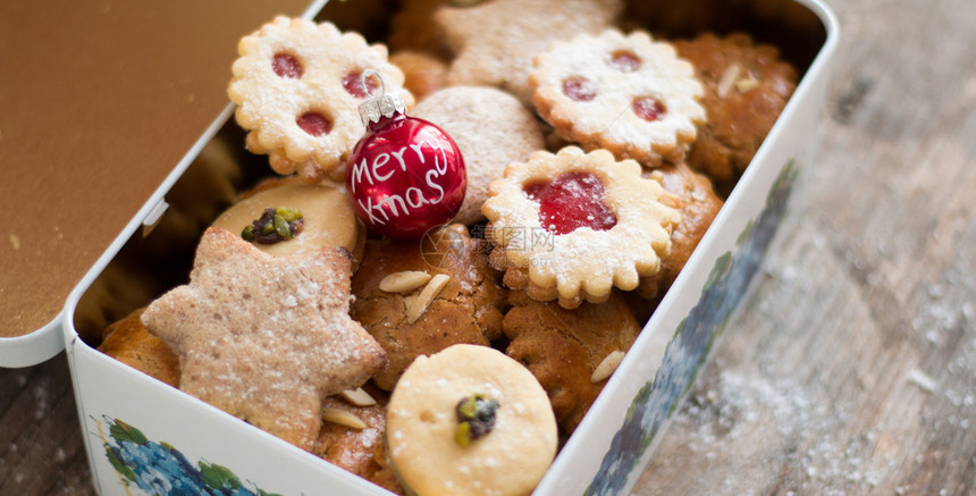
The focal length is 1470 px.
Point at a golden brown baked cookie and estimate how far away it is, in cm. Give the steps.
Pixel: (264, 334)
Edge pixels: (174, 288), (362, 381)
Size in the image = √((362 - 174)² + (381 - 288)²) = 210 px
Actual size ≈ 5.4 cm
Depth = focal length · actual size / size in the image = 1470 · 5.4 / 210 = 37.8 cm
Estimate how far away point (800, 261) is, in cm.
48.4
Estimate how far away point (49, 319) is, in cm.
40.7
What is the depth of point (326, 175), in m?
0.414
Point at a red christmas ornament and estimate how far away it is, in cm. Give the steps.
Pixel: (403, 171)
Edge pixels: (370, 72), (423, 233)
Size in the image = √((423 - 370)² + (233 - 72)²) = 169 px
Actual size ≈ 4.4 cm
Depth = focal length · actual size / size in the image = 1470 · 4.4 / 169 = 38.3 cm
